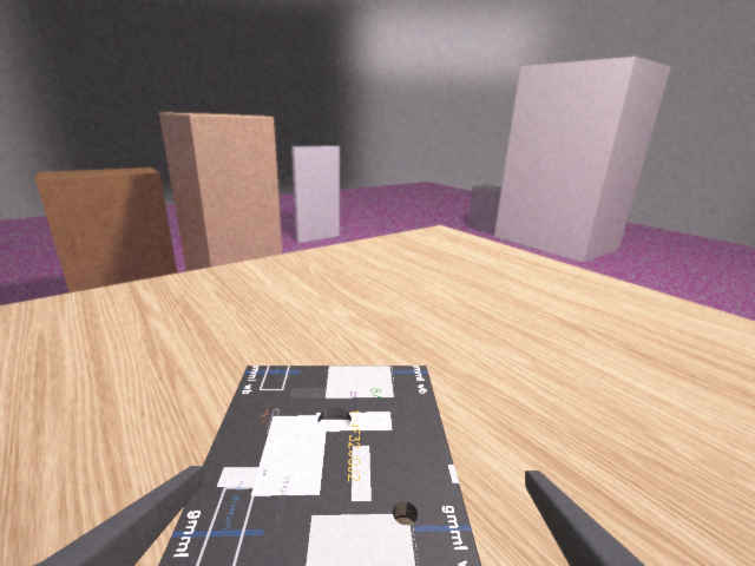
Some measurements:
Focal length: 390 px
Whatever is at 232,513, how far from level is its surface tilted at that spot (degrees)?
0

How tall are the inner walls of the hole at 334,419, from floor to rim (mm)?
4

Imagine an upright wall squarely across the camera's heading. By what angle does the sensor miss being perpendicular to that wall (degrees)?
67

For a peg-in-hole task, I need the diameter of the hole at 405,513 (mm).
9

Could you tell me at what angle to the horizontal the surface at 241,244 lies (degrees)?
90

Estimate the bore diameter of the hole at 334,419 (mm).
15

